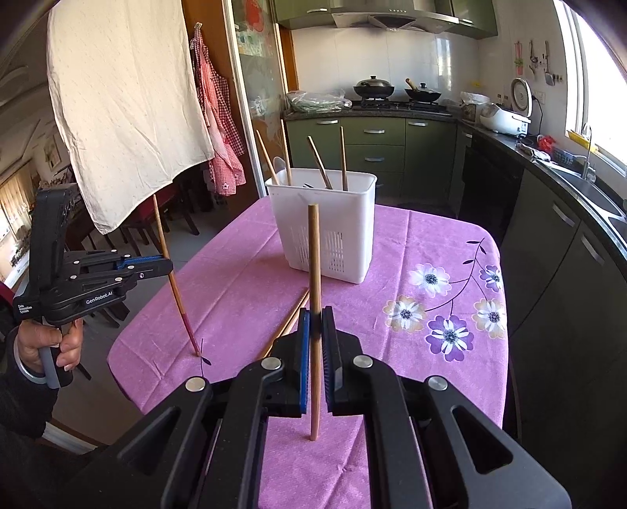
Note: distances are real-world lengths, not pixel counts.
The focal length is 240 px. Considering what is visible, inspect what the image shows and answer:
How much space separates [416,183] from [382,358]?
1.77 metres

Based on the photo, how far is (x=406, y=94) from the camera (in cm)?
165.2

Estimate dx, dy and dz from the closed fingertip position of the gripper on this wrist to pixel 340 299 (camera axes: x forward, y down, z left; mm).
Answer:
(224, 25, -42)

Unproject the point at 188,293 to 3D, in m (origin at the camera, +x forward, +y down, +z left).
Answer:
(0.398, 0.064, 0.224)

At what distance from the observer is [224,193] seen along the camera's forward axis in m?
1.27

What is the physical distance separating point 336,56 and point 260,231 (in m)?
2.03

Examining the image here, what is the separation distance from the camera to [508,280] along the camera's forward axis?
85.0 cm

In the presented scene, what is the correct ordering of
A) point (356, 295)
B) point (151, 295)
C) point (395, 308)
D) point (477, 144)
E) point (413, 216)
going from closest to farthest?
point (395, 308)
point (356, 295)
point (413, 216)
point (477, 144)
point (151, 295)

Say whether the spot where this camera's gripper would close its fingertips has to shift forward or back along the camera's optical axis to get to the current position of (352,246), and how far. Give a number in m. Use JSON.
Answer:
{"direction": "forward", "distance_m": 0.191}

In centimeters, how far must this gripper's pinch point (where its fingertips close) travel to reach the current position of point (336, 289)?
24.3

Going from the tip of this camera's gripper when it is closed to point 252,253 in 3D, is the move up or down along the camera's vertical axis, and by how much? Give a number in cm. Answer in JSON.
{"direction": "up", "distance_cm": 4.6}

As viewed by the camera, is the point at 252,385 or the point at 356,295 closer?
the point at 252,385

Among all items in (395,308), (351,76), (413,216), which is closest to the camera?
(395,308)

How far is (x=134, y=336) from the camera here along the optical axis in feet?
1.07

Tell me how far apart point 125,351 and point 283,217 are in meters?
0.36

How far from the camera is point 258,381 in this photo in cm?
7.1

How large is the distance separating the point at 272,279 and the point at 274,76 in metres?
1.68

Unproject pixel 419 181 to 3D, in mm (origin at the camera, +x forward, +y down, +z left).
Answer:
(1699, -605, -852)

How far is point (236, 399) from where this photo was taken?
0.06m

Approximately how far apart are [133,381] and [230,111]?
130.3 cm

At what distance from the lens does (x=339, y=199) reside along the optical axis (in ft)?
0.91

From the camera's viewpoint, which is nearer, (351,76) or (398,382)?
(398,382)

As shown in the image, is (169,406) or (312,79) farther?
(312,79)

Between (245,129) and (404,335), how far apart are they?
124.6cm

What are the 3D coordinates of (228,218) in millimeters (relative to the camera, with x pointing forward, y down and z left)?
(2058, -358, 742)

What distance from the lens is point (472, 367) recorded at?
0.764 ft

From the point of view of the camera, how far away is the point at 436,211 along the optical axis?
1.72 meters
